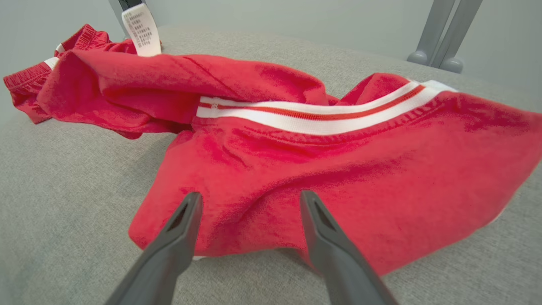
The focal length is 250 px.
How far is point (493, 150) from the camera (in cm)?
12.8
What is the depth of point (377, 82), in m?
0.162
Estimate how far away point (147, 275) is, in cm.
6.7
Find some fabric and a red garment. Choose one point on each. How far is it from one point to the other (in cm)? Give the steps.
Fabric: pixel (56, 180), depth ≈ 26.3 cm
Red garment: pixel (413, 154), depth ≈ 13.5 cm
Offset in the image plane ≈ 29.6 cm
Depth offset = 26.3 - 13.5 = 12.8 cm
Straight-line distance = √(offset in the image plane² + depth offset²) = √(29.6² + 12.8²) = 32.2 cm
